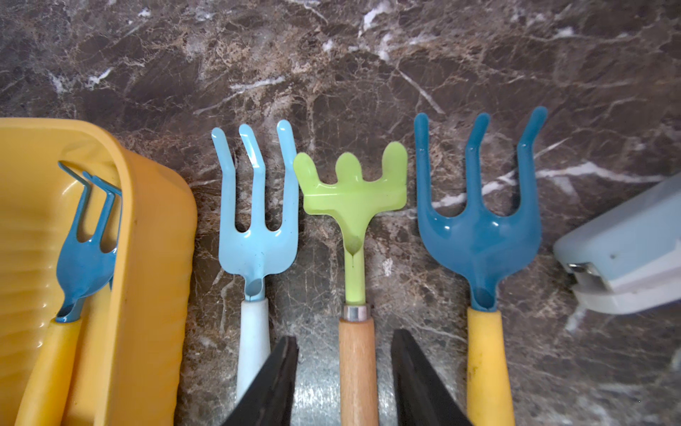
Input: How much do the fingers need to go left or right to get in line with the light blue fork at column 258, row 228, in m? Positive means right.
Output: -0.060
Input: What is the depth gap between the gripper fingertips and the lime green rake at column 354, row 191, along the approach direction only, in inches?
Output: 3.5
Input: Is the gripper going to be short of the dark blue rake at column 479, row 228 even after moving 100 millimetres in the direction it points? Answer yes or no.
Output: no
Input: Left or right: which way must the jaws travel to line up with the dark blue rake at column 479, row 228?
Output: right
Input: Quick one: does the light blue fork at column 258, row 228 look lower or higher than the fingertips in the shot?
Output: higher
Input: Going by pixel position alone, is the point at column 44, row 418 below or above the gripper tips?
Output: below
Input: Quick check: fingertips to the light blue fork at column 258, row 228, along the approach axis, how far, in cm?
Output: 8.9
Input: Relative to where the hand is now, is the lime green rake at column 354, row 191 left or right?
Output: right
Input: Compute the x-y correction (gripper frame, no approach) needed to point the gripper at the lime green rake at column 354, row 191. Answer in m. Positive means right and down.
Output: (0.010, -0.027)
